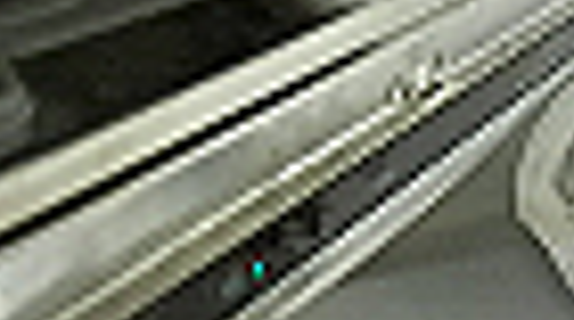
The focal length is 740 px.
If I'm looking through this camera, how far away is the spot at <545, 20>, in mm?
500 millimeters
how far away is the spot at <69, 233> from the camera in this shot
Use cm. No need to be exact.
26 centimeters
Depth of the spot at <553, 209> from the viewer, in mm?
696 millimeters
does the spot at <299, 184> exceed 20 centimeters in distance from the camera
Yes
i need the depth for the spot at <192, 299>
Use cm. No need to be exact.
29 centimeters
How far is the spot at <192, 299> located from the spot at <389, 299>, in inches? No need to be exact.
28 inches
